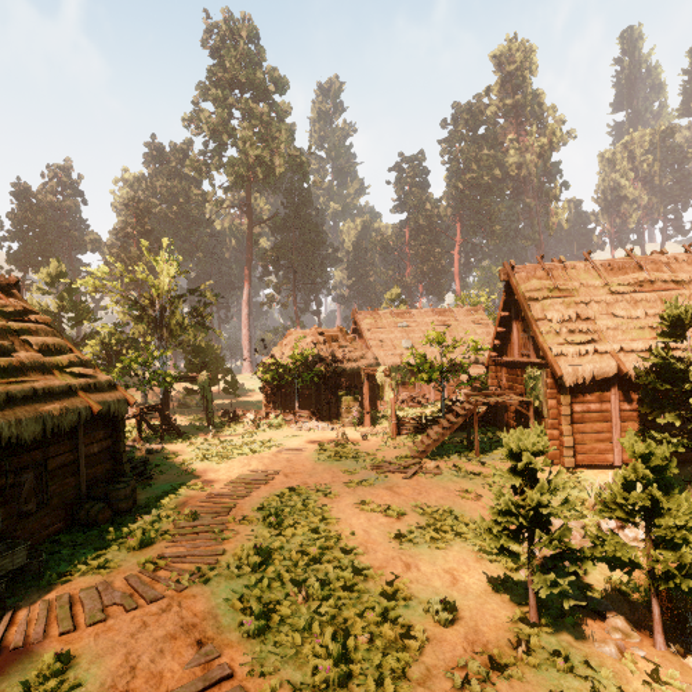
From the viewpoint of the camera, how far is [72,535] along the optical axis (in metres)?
11.5

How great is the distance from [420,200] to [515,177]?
17646 millimetres

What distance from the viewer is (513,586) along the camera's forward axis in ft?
32.0

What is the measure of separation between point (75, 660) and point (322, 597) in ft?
14.5

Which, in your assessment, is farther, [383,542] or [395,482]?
[395,482]

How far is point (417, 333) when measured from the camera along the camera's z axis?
38.2 metres

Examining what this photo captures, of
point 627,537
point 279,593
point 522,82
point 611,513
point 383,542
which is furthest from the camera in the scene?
point 522,82

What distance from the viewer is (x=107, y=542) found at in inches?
428

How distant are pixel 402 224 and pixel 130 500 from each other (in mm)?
75007

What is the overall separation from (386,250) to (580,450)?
217ft

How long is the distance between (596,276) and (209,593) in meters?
18.9

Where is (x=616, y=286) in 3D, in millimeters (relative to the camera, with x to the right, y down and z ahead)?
(10832, -2367, 18948)

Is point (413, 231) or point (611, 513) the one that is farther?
point (413, 231)

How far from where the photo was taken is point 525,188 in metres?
80.3

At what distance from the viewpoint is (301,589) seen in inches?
356

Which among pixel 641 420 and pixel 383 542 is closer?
pixel 383 542

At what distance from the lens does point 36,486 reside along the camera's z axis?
11004 mm

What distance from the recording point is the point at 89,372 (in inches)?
542

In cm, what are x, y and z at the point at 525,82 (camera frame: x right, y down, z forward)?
(3028, -4503, 7974)

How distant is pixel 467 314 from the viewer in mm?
41524

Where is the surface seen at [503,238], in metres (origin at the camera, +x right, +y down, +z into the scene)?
(26.91, -18.57, 79.86)

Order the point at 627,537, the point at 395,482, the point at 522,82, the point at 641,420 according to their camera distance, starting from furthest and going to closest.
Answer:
the point at 522,82 → the point at 641,420 → the point at 395,482 → the point at 627,537

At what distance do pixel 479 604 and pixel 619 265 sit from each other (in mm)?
16356
